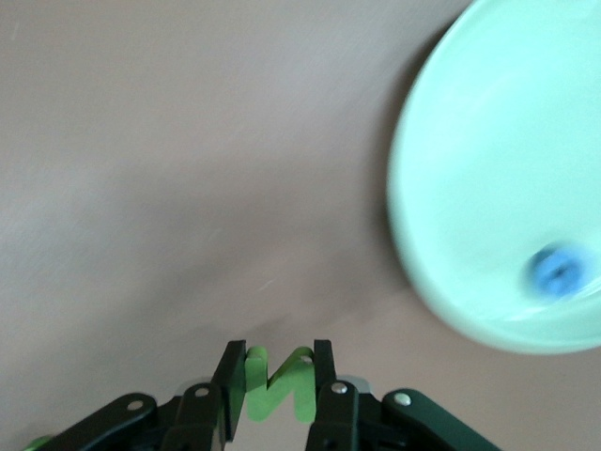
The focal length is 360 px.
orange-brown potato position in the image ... no orange-brown potato in view
the green letter depth ... 15.0 cm
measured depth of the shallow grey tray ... not in frame
